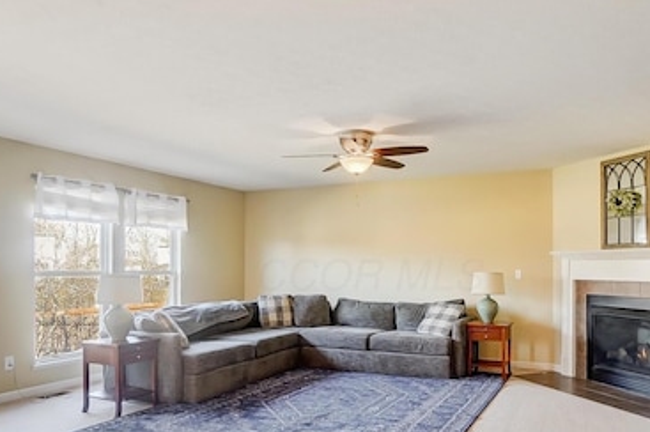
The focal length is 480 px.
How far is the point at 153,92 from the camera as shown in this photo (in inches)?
139

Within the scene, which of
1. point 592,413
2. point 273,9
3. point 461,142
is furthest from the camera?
point 461,142

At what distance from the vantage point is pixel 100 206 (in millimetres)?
5462

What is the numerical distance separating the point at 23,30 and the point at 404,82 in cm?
208

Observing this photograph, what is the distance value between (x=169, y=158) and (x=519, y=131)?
3607mm

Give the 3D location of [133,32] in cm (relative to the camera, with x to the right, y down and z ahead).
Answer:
(-95, -91, 268)

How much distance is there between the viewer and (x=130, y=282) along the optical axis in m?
4.51

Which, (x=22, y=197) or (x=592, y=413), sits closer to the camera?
(x=592, y=413)

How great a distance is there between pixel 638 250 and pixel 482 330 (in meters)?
1.77

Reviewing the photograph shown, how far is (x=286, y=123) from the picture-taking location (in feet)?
13.4

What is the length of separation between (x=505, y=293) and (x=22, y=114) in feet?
16.7

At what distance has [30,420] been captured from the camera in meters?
3.91

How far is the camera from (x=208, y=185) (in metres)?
7.00

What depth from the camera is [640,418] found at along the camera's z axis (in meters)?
3.48

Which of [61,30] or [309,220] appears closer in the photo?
[61,30]

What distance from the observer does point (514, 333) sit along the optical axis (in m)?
5.53

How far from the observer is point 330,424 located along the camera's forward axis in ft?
11.8

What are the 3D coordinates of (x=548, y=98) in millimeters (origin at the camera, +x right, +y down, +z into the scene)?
(1573, -809, 3333)

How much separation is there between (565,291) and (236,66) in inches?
166

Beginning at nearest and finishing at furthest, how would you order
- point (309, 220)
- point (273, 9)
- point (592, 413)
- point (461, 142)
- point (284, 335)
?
point (273, 9)
point (592, 413)
point (461, 142)
point (284, 335)
point (309, 220)

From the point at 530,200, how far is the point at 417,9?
154 inches

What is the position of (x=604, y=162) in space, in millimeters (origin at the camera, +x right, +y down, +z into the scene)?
(2963, -558, 4886)
